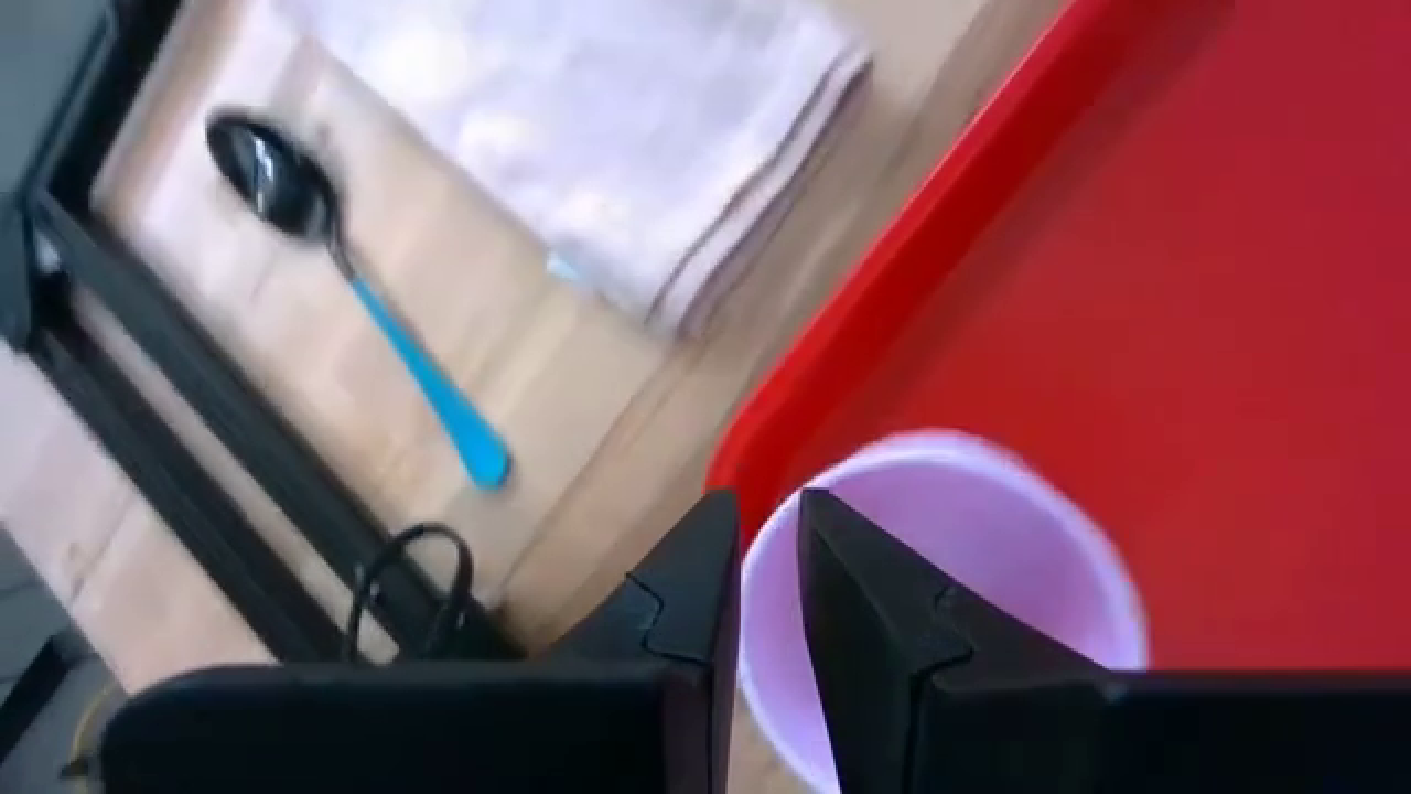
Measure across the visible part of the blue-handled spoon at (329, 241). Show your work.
True size ≈ 19.7 cm
Edge pixels: (222, 110), (508, 458)
Size in pixels = √((508 - 222)² + (458 - 110)²) = 450 px
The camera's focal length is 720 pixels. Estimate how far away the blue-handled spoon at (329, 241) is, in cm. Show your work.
Distance = focal length · true size / size in pixels = 720 · 19.7 / 450 = 31.5 cm
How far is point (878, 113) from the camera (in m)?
0.25
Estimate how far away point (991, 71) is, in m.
0.23
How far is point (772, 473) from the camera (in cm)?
25.6
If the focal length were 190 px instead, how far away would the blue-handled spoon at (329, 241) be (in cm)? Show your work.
Distance = focal length · true size / size in pixels = 190 · 19.7 / 450 = 8.3 cm
